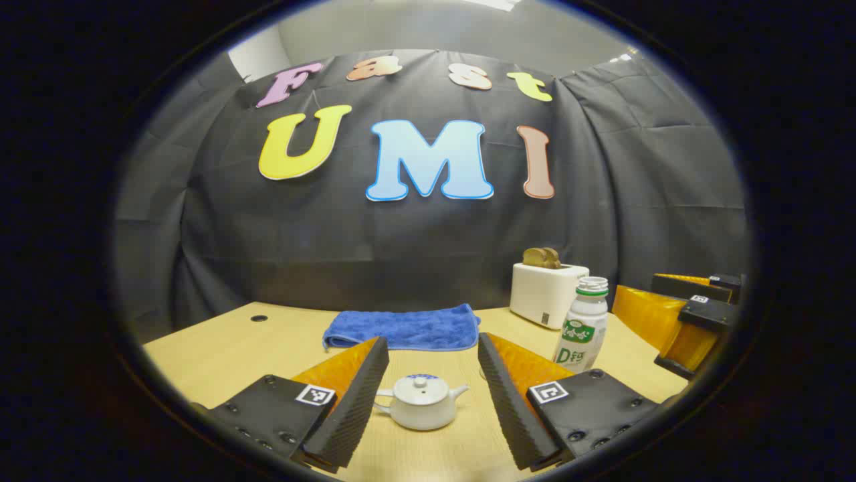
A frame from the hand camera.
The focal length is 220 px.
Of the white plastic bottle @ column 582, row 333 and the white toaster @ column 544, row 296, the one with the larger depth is the white toaster.
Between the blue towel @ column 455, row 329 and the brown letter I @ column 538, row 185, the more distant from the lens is the brown letter I.
